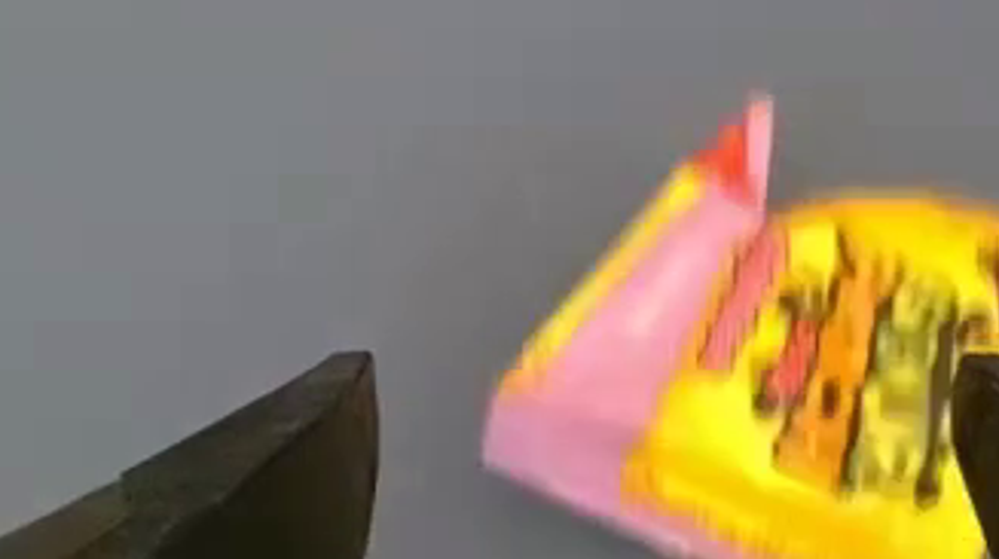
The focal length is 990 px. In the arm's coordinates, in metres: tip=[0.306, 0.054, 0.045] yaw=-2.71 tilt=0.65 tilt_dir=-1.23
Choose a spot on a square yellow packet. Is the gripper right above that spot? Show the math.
Square yellow packet: at (801, 413)
Spot straight below the gripper: (635, 446)
Gap right in the picture ~ 0.024 m
Gap up in the picture ~ 0.005 m
Picture right, in the arm's axes = (cos(yaw), sin(yaw)) = (cos(-2.71), sin(-2.71)) = (-0.908, -0.418)
Picture up, in the arm's axes = (-sin(yaw), cos(yaw)) = (0.418, -0.908)
Move = gap right * picture right + gap up * picture up = 0.024 * (-0.908, -0.418) + 0.005 * (0.418, -0.908) = (-0.020, -0.015) m
Target = tip + move = (0.306, 0.054) + (-0.020, -0.015) = (0.286, 0.039) m
Distance to move = sqrt((-0.020)**2 + (-0.015)**2) = 0.025 m
Lined up (within 0.02 m)? 0.025 >= 0.02, so no
